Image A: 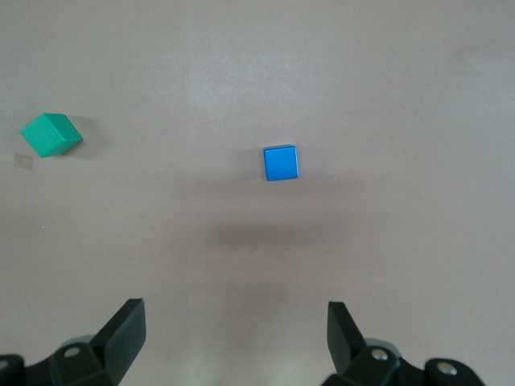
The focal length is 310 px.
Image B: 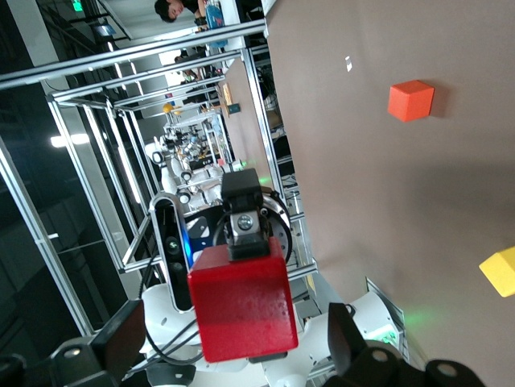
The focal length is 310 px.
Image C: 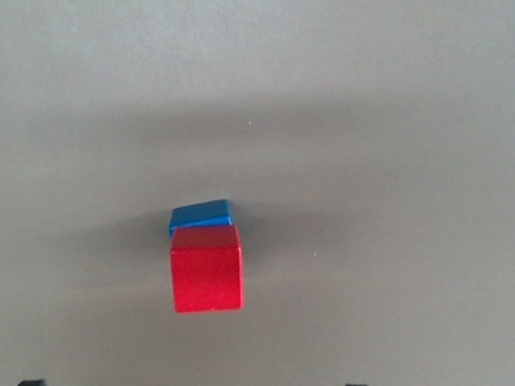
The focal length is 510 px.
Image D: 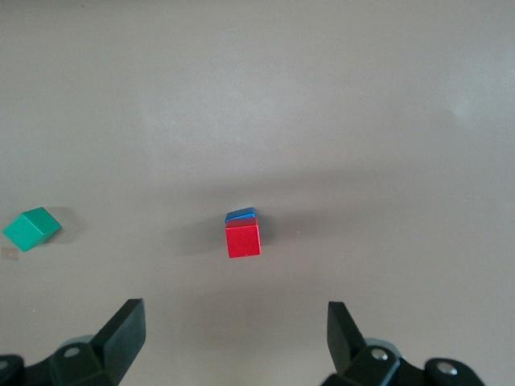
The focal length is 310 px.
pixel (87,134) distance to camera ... 53.2 centimetres
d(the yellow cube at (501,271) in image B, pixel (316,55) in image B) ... 70.9 centimetres
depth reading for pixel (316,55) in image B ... 88.9 centimetres
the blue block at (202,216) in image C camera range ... 40.2 centimetres
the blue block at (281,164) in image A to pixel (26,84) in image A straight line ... 42.6 centimetres
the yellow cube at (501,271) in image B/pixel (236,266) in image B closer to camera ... Pixel (236,266) in image B
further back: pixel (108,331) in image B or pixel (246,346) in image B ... Pixel (246,346) in image B
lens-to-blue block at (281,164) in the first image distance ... 47.8 centimetres
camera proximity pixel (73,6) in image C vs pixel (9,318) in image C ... Pixel (73,6) in image C
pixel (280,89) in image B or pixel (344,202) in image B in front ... Pixel (344,202) in image B
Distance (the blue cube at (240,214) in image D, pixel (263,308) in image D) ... 20.4 centimetres
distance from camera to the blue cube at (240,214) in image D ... 52.2 centimetres
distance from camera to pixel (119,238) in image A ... 55.4 centimetres
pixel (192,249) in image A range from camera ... 56.2 centimetres
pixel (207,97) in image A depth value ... 50.2 centimetres
